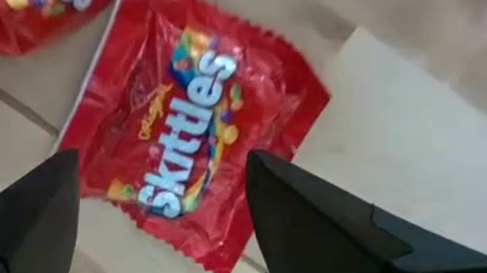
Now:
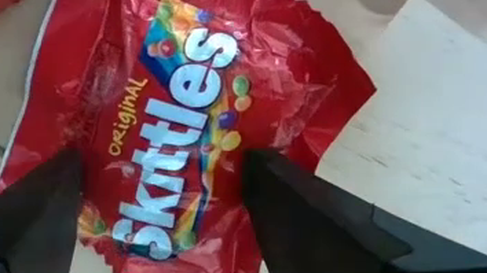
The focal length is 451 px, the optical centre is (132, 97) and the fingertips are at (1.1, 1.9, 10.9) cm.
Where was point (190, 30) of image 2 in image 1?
[203, 53]
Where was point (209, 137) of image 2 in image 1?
[214, 129]
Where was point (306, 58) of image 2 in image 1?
[283, 75]
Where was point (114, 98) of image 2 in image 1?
[147, 97]
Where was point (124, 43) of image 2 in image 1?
[156, 59]
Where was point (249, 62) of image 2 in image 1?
[243, 76]
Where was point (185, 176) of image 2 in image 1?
[195, 157]
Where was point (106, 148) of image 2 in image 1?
[137, 134]
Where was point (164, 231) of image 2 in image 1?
[176, 197]
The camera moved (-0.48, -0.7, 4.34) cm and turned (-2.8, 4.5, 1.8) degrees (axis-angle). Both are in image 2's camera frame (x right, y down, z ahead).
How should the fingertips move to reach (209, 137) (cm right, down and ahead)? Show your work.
Same point in image 1: (214, 129)
Lens distortion: small
Without the rotation = (214, 129) rotated by (2.8, -4.5, -1.8) degrees = (178, 105)
Parallax in y = 105 - 137 = -32 px
Pixels from centre = 105 - 97 = 8 px
Depth = (focal length * move down - pixels from centre * move ahead) / parallax = (451 * (-0.7) - 8 * 4.34) / (-32) = (-315.7 - 34.72) / (-32) = -350.42 / (-32) = 11.0 cm
Right of the camera = (x - centre x) * depth / focal length = (209 - 132) * 11.0 / 451 = 1.9 cm
Down from the camera = (y - centre y) * depth / focal length = (137 - 97) * 11.0 / 451 = 1.0 cm
From the fingertips = (right, down, depth) - fingertips = (1.9, 1.0, 11.0) - (1.1, 1.9, 10.9) = (0.8, -0.9, 0.1) cm
If I closed now, would that point be between the fingertips? yes
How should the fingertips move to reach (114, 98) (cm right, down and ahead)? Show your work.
Same point in image 1: (147, 97)
Lens distortion: small
Without the rotation = (147, 97) rotated by (2.8, -4.5, -1.8) degrees = (111, 75)
Parallax in y = 75 - 98 = -23 px
Pixels from centre = 75 - 97 = -22 px
Depth = (focal length * move down - pixels from centre * move ahead) / parallax = (451 * (-0.7) - (-22) * 4.34) / (-23) = (-315.7 - (-95.48)) / (-23) = -220.22 / (-23) = 9.6 cm
Right of the camera = (x - centre x) * depth / focal length = (114 - 132) * 9.6 / 451 = -0.4 cm
Down from the camera = (y - centre y) * depth / focal length = (98 - 97) * 9.6 / 451 = 0.0 cm
From the fingertips = (right, down, depth) - fingertips = (-0.4, 0.0, 9.6) - (1.1, 1.9, 10.9) = (-1.5, -1.9, -1.3) cm
If I closed now, would that point be between the fingertips? no
